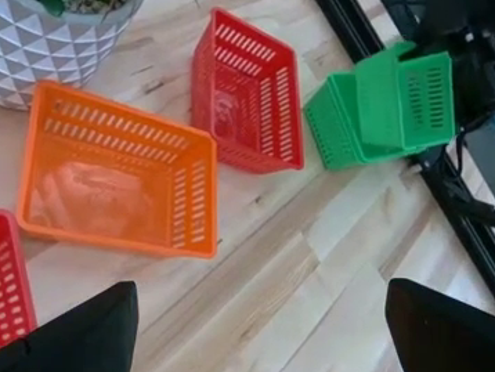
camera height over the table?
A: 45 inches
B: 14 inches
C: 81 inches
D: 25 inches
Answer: B
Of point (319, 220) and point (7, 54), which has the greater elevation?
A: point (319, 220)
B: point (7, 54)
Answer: B
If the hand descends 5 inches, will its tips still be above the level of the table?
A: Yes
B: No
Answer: A
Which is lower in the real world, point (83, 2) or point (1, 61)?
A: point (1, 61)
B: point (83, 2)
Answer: A
